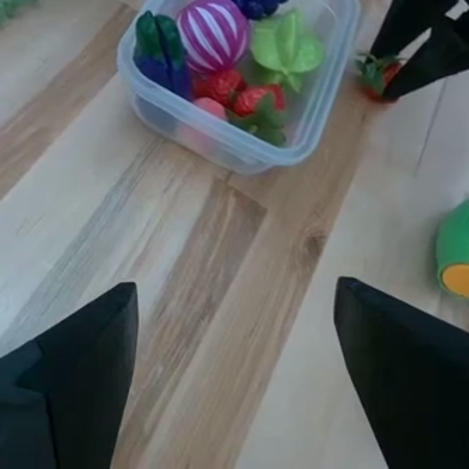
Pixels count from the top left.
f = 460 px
Operator: Distance between end-effector fingertips and the strawberry at (221,84) in meters?
Robot: 0.201
Operator: Fingertips to the leafy green plant at (287,48): how far in meters?
Robot: 0.229
